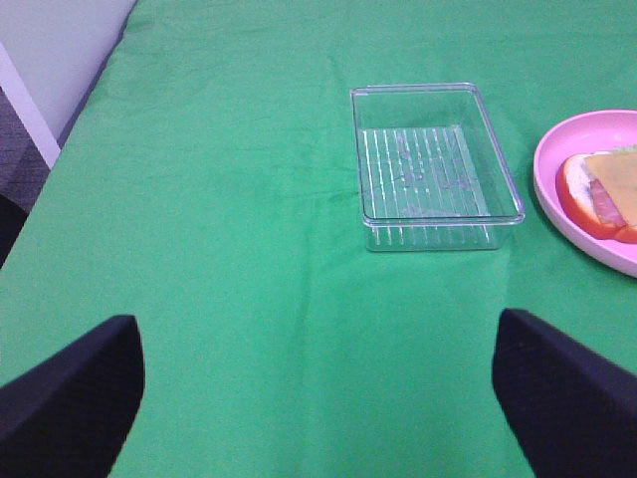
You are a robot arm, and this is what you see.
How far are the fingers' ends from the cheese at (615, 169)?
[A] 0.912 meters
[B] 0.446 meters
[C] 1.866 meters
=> B
